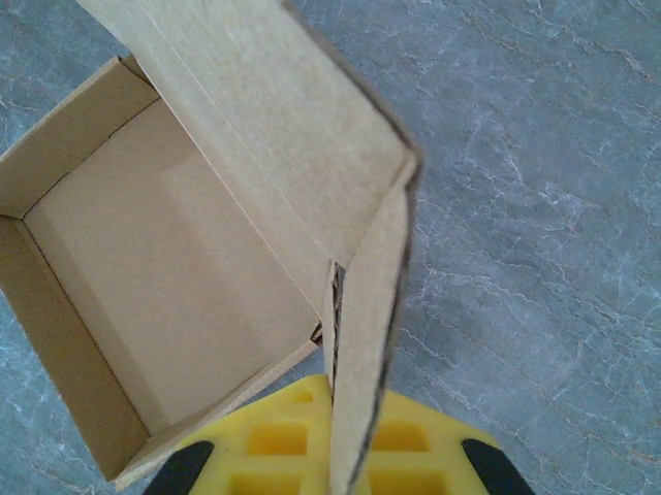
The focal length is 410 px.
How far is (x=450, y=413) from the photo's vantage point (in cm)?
22.9

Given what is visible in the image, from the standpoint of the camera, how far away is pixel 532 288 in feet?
0.74

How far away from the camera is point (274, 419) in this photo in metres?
0.07

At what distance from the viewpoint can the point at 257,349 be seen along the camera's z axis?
0.25m

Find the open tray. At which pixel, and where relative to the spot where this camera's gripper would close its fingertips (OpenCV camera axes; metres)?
(177, 258), offset (-0.101, -0.026, 0.165)

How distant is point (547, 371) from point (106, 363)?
0.886 feet

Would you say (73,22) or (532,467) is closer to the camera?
(532,467)

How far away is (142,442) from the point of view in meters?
0.25

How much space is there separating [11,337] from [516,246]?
0.34 m

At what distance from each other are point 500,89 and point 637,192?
95mm

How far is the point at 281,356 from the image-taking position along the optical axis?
0.24m

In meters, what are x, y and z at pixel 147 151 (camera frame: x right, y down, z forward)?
(-0.124, -0.062, 0.265)

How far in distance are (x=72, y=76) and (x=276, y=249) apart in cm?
20.7

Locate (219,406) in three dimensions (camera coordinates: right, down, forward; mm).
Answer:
(-67, 95, 234)

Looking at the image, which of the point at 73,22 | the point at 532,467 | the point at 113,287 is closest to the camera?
the point at 532,467

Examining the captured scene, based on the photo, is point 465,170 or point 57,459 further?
point 57,459

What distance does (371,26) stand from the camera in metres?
0.25

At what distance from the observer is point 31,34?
300mm
